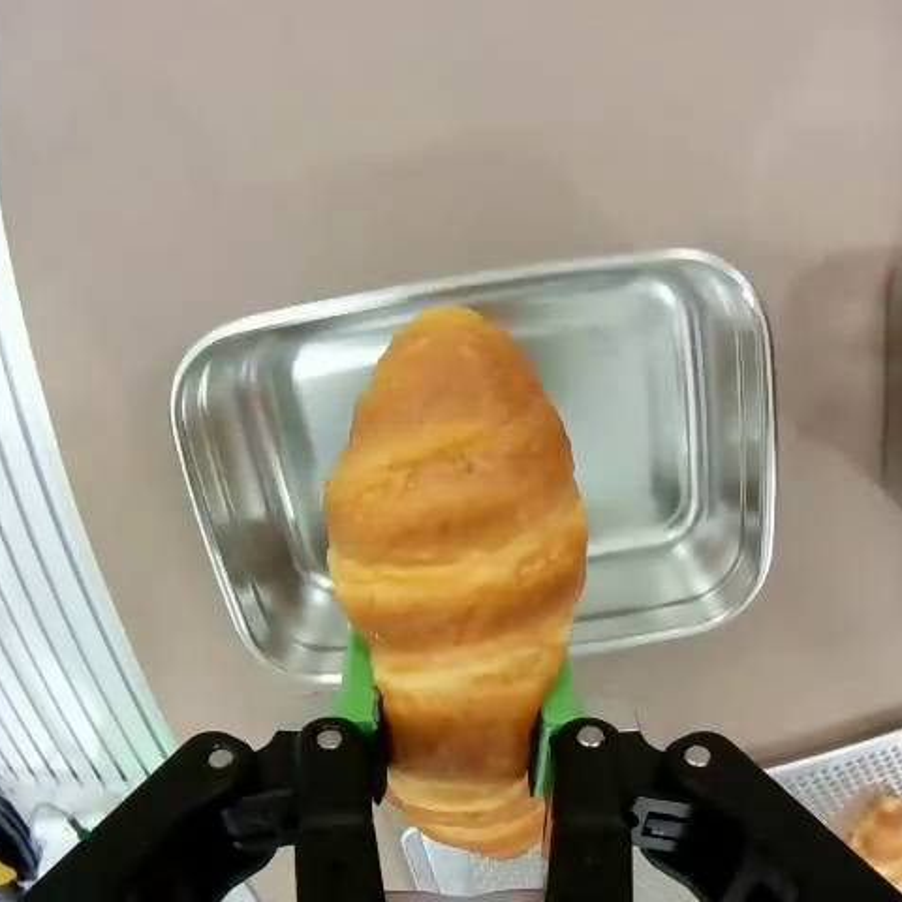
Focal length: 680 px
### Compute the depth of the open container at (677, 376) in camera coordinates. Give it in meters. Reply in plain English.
0.242 m from the camera.

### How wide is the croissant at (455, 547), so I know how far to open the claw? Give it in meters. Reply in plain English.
Probably around 0.044 m.

